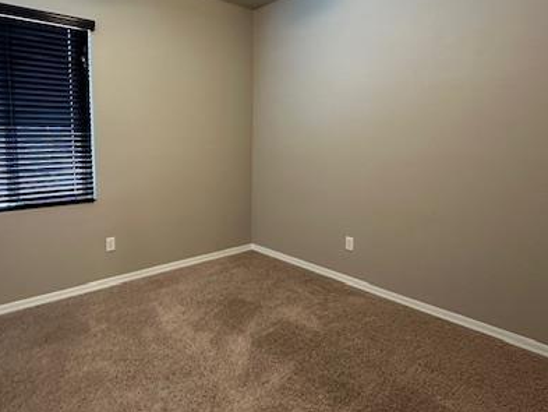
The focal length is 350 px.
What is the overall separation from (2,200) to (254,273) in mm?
2152

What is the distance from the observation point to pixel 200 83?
3223mm

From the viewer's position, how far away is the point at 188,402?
1733mm

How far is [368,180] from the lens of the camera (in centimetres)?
303

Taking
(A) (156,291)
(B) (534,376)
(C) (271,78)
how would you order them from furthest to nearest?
(C) (271,78) → (A) (156,291) → (B) (534,376)

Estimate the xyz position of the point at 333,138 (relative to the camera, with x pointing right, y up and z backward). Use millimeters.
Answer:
(483, 604, -3165)

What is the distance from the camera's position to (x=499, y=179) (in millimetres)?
2440

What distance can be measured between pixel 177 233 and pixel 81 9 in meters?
2.08

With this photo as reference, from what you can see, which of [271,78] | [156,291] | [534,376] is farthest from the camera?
[271,78]

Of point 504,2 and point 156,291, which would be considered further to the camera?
point 156,291

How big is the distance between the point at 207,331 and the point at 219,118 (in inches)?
80.2

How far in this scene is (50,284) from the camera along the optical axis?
99.3 inches

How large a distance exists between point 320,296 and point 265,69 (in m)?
2.23

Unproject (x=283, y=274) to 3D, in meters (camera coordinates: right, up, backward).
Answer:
(0.04, -0.60, -3.39)

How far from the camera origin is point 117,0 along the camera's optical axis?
2540 mm

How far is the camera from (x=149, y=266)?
3145mm

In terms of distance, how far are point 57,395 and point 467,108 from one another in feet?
9.48

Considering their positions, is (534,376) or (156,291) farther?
(156,291)

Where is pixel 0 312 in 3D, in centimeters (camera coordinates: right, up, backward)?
(-194, -75, -229)

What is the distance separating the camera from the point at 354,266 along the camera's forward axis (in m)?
3.21

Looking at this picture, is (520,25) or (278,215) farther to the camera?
(278,215)

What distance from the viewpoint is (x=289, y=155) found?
3516 millimetres

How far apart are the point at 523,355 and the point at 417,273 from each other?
0.71m
